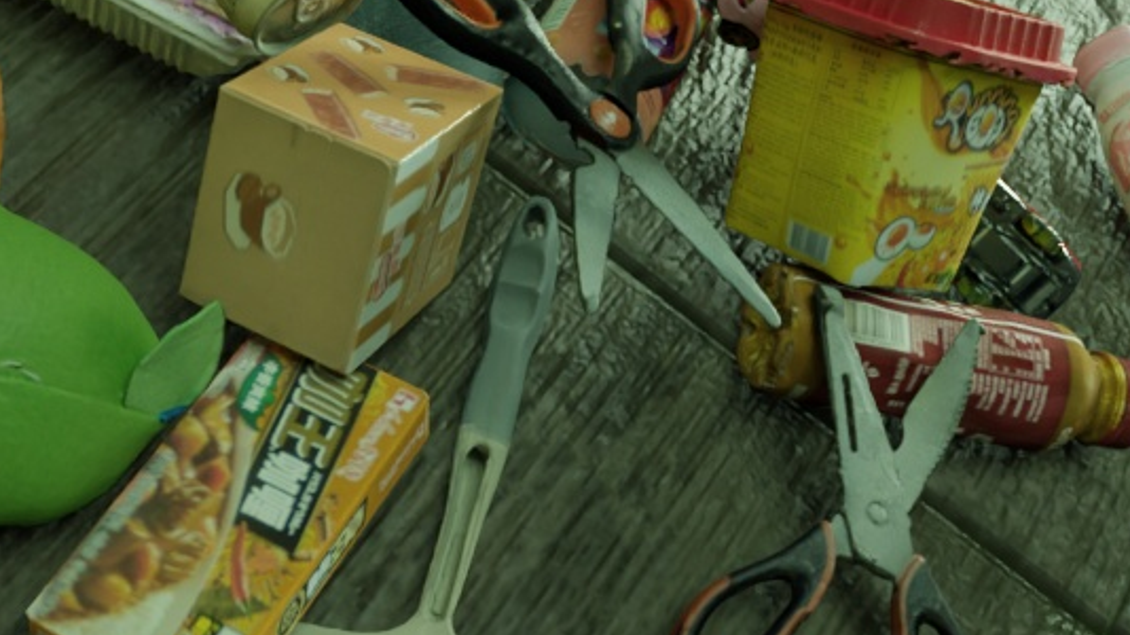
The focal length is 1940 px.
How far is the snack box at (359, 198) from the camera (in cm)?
74.7
